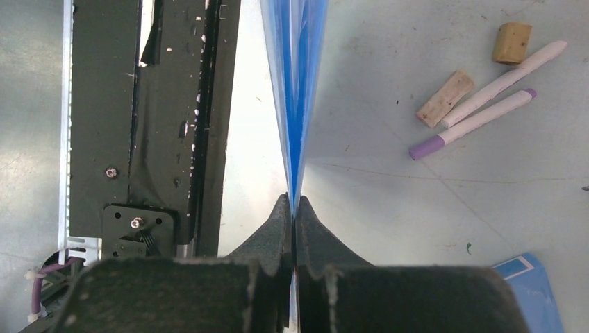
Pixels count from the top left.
Query: How far into the scene is the spot at pixel 239,50, counting from the camera? No need to be exact.
Result: About 27 cm
Query: Checking: how far is the spot at pixel 465,66 from the spot at pixel 239,50? No need to be exact.
Result: About 21 cm
Query: I want to know how far the spot at pixel 250,38 is from the camera. No need to be exact.
Result: About 27 cm
Query: Estimate depth: the spot at pixel 519,157. No need to be exact.
Result: About 29 cm
Query: What distance separates the spot at pixel 250,38 from the spot at pixel 40,236? No need to be exact.
Result: About 29 cm
Query: Next, the distance between the spot at pixel 344,225 and the spot at pixel 90,54. No need to be exact.
Result: About 29 cm
Query: From the camera, how far is the spot at pixel 344,225? No need to be exact.
Result: About 30 cm
Query: Distance of the spot at pixel 40,236 from the lens? No need to be exact.
Result: About 30 cm
